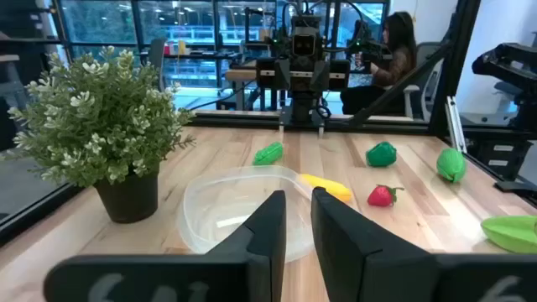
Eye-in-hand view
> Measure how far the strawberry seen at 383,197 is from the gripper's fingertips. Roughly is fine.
The distance from the fingertips to the strawberry seen at 383,197 is 35 centimetres.
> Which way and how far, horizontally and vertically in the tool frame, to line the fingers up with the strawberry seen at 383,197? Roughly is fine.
The sideways and vertical offset from the gripper's axis to the strawberry seen at 383,197 is 16 centimetres right and 15 centimetres down.
